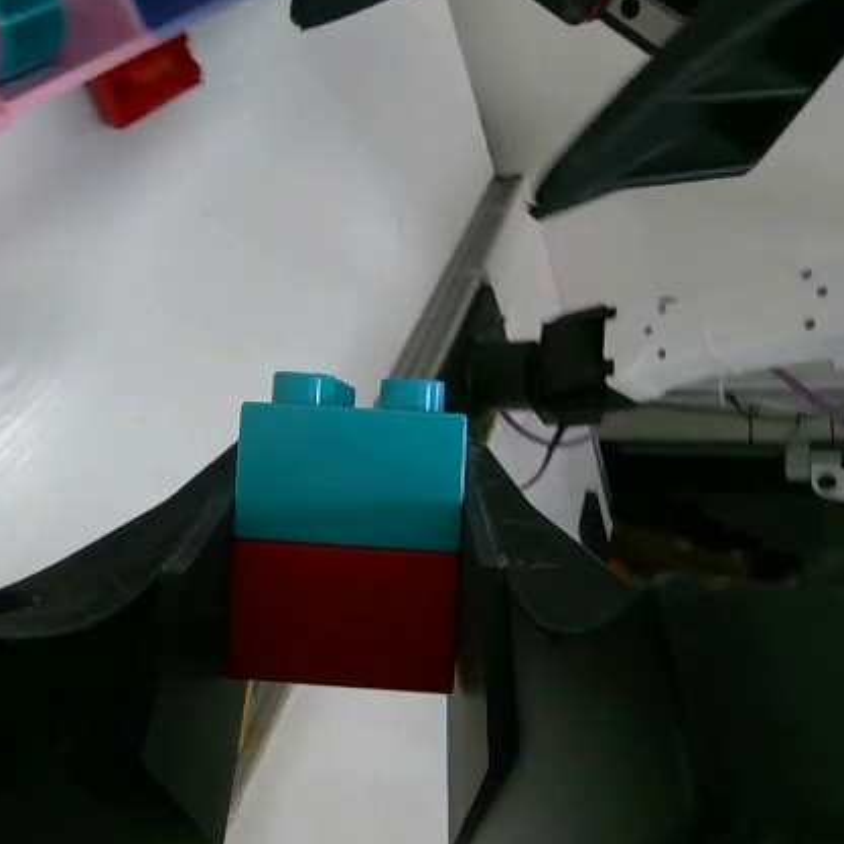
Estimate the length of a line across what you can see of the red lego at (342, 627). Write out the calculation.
True span ~ 1.9 cm
Opposite edges: (339, 684), (348, 548)
Span in pixels = sqrt((348 - 339)**2 + (684 - 548)**2) = 136 px
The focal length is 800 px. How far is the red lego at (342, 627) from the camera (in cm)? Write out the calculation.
Distance from the camera = focal length * true span / span in pixels = 800 * 1.9 / 136 = 11.2 cm
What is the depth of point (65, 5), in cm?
27.9
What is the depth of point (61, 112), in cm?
33.5
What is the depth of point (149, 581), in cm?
8.1
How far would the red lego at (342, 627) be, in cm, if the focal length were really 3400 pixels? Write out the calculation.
Distance from the camera = focal length * true span / span in pixels = 3400 * 1.9 / 136 = 47.5 cm
